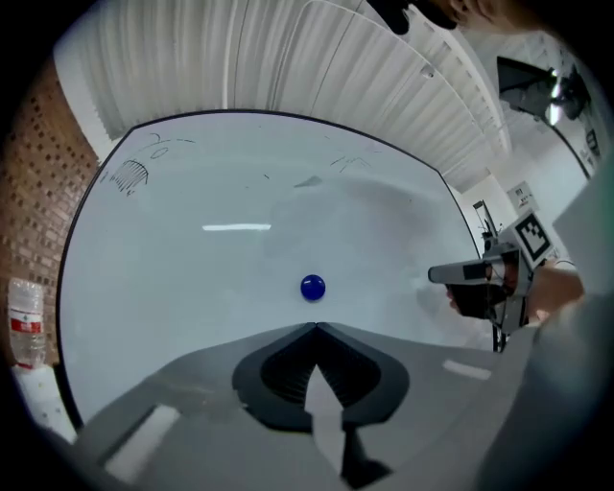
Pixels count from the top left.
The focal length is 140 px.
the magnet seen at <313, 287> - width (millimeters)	27
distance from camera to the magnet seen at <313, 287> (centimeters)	16.0
